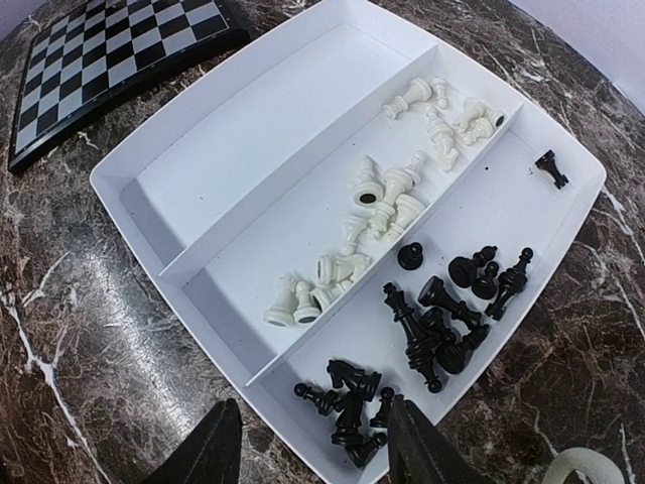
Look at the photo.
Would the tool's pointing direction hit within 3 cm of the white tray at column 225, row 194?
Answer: no
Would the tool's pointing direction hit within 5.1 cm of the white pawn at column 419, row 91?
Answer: no
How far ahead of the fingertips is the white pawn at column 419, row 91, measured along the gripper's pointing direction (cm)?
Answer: The white pawn at column 419, row 91 is 20.0 cm ahead.
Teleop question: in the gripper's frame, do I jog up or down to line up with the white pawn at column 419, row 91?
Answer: The gripper should go up.
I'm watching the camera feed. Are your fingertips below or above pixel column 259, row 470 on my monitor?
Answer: In the picture, the fingertips are above pixel column 259, row 470.
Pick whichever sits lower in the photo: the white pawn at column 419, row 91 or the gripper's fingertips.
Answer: In the photo, the gripper's fingertips appear lower than the white pawn at column 419, row 91.
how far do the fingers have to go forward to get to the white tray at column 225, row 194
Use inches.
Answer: About 6.4 in.
